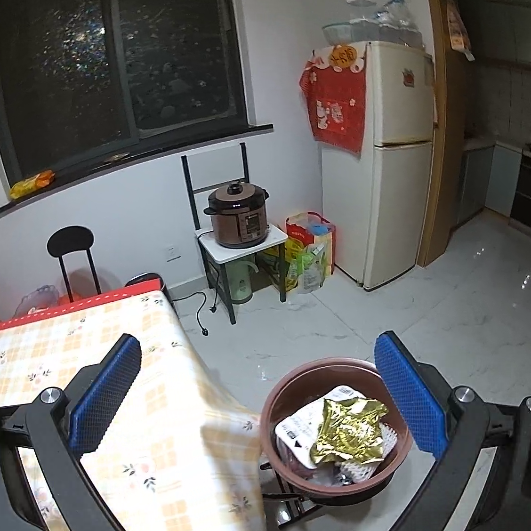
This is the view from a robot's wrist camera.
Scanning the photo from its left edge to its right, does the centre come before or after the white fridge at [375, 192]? before
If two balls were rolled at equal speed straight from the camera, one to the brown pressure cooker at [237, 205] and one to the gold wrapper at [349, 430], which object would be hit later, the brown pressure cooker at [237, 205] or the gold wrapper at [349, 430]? the brown pressure cooker
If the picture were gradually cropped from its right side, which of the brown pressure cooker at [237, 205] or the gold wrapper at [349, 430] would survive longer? the brown pressure cooker
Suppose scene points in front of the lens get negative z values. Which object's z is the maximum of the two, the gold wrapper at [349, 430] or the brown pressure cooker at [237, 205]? the gold wrapper
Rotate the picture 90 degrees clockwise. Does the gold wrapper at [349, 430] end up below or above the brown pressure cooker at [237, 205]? below
